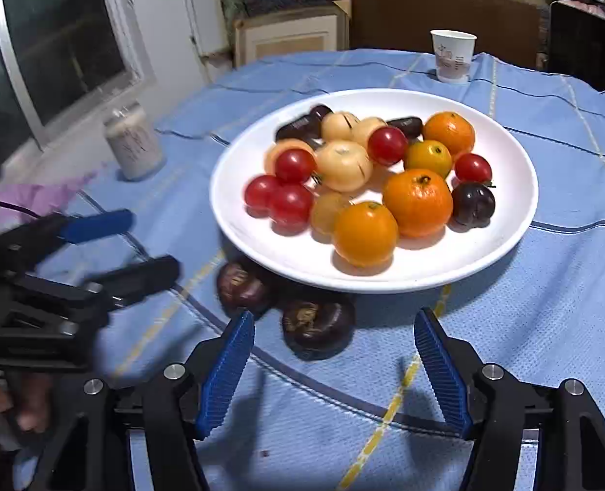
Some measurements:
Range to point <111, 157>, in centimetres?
112.8 cm.
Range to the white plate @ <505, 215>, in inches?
6.7 in.
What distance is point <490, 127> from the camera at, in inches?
8.7 in.
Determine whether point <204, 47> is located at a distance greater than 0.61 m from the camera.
Yes.
